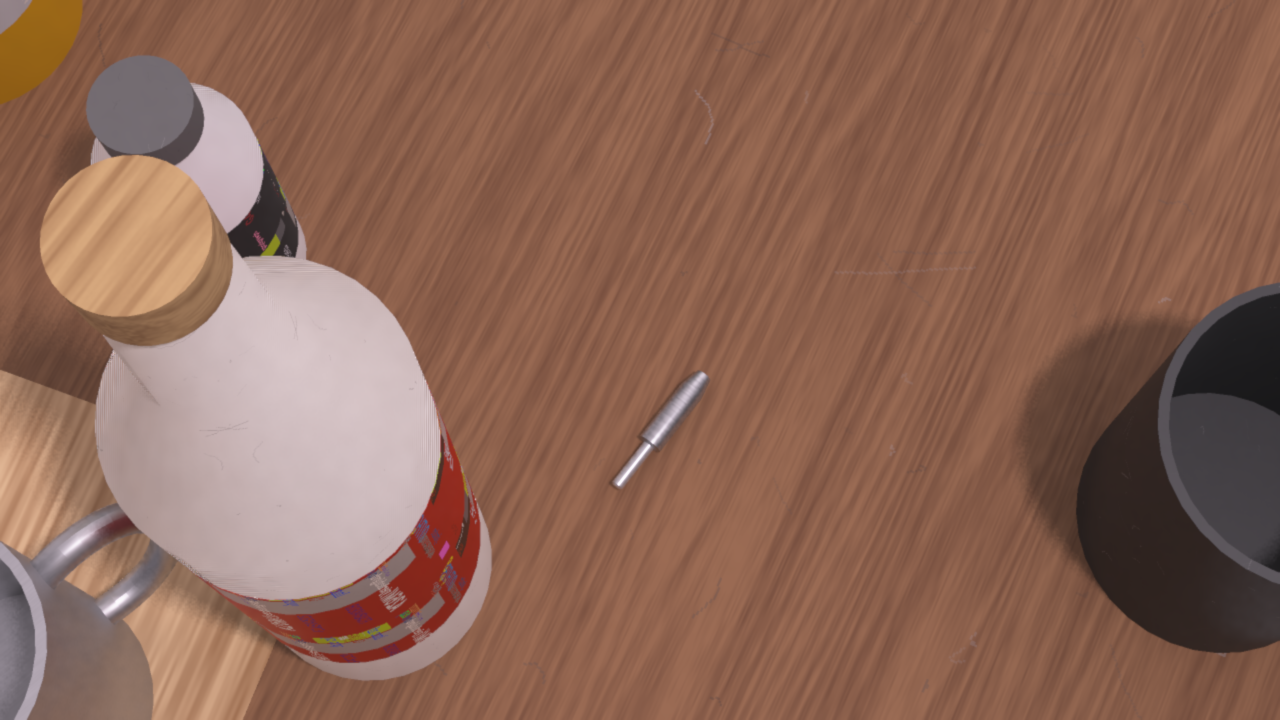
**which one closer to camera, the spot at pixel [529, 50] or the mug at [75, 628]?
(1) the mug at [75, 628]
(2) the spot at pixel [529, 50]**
(1) the mug at [75, 628]

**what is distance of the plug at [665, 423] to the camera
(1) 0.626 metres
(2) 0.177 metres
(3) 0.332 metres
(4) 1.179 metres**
(1) 0.626 metres

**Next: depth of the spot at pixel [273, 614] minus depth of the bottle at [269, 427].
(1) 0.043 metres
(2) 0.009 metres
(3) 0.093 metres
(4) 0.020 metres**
(3) 0.093 metres

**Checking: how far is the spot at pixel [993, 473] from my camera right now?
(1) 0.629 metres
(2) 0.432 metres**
(1) 0.629 metres

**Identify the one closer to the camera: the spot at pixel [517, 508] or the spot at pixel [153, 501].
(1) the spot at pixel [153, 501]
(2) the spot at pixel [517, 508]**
(1) the spot at pixel [153, 501]

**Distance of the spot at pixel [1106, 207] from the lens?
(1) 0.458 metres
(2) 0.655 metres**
(2) 0.655 metres

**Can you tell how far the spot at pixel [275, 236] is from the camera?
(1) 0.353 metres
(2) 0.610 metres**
(2) 0.610 metres

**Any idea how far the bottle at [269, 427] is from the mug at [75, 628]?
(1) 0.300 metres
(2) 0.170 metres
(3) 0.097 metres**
(2) 0.170 metres

